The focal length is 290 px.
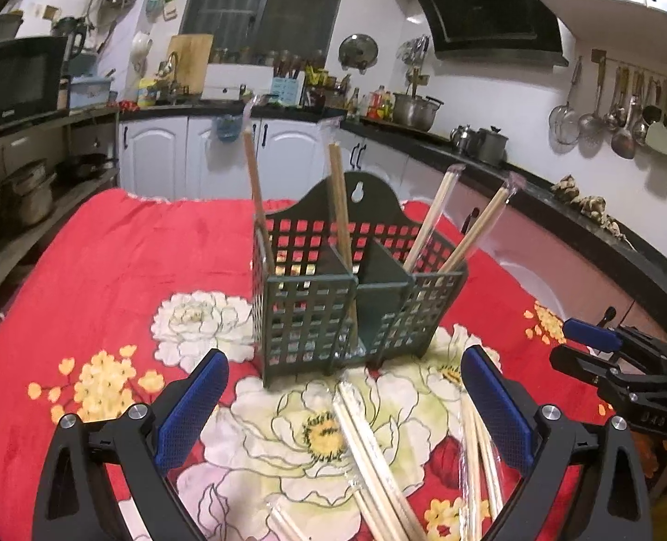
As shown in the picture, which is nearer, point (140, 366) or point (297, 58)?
point (140, 366)

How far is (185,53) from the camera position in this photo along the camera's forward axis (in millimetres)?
1340

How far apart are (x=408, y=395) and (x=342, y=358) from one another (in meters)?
0.07

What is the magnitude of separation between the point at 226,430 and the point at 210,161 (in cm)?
155.2

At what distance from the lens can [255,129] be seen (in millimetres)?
1386

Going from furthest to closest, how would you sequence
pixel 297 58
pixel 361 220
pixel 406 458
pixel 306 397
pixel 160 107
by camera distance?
pixel 297 58, pixel 160 107, pixel 361 220, pixel 306 397, pixel 406 458

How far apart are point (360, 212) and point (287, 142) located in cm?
142.8

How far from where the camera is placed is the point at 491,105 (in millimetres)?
1060

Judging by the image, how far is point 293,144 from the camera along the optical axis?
1.50 metres

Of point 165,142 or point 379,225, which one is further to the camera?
point 165,142

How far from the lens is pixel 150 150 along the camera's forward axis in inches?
48.94

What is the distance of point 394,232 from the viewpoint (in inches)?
10.82

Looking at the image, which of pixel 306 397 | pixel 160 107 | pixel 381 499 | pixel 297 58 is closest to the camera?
pixel 381 499

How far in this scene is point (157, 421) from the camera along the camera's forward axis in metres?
0.06

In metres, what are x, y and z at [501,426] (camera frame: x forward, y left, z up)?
(0.071, -0.054, -0.051)

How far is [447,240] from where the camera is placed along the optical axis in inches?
10.02

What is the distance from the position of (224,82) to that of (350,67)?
93.1 centimetres

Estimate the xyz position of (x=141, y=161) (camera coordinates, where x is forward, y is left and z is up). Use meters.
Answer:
(1.257, 1.080, 0.613)

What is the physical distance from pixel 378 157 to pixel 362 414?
3.377ft

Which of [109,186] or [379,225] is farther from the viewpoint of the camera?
[109,186]

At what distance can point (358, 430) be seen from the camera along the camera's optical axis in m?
0.20

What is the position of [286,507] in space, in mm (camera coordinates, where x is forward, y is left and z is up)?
(137, 32, -154)

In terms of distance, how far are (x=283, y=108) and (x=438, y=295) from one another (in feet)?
5.88
